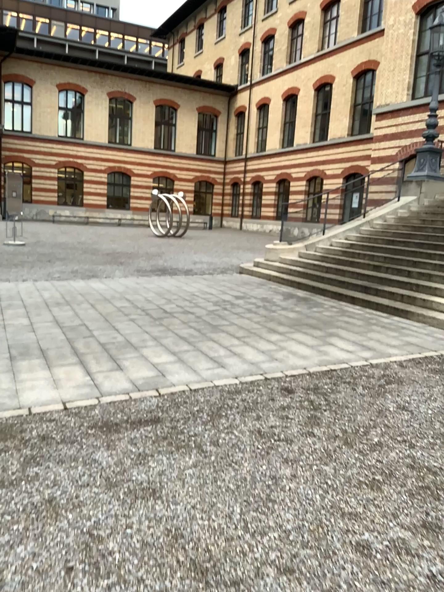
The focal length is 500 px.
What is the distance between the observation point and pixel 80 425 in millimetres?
3400

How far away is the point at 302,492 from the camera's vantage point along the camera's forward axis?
2.64 meters

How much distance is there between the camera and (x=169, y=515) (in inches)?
94.8

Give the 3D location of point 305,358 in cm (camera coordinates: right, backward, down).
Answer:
(85, -497, 69)

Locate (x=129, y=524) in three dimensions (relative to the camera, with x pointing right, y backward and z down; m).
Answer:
(-0.43, -2.33, 1.11)

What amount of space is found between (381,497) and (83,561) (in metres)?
1.53

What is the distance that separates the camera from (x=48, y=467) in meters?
2.84

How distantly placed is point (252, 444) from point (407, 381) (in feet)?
6.31

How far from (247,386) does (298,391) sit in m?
0.43

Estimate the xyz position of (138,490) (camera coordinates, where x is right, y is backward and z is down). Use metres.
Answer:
(-0.44, -2.62, 1.06)

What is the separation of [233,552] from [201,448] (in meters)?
0.98

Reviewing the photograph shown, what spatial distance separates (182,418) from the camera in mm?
3561

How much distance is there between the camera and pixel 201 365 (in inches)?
183

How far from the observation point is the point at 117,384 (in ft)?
13.6

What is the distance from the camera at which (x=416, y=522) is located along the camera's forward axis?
7.94 feet

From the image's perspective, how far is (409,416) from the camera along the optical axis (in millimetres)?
3672
